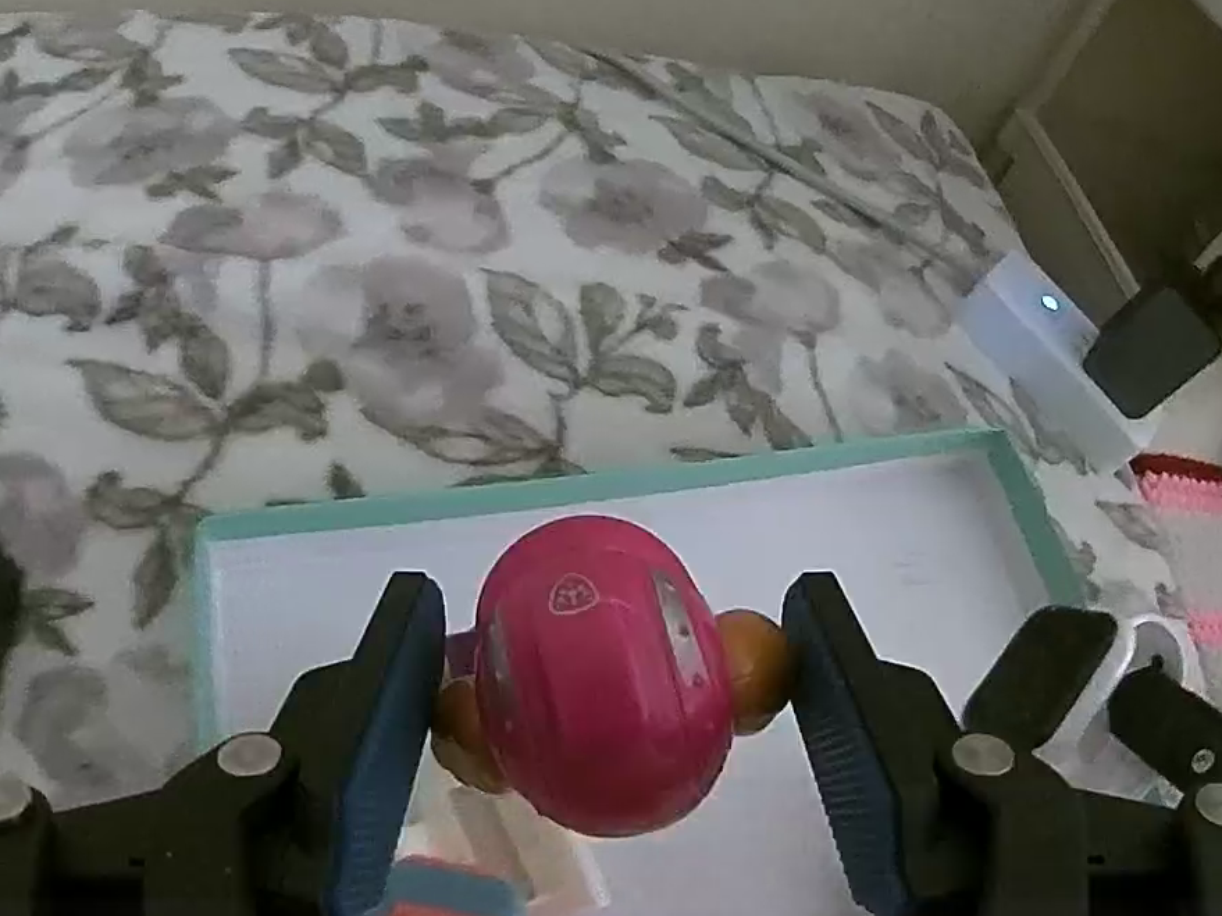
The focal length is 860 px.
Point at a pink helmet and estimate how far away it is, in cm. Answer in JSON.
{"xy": [597, 694], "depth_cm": 9.1}
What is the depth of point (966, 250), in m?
0.434
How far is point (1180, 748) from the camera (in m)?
0.137
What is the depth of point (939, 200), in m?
0.454
